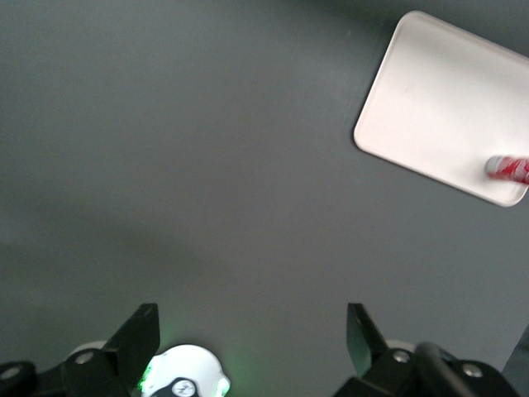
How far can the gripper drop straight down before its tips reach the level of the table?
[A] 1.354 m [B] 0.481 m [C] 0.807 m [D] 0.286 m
[B] 0.481 m
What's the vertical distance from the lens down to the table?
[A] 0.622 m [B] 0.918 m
[A] 0.622 m
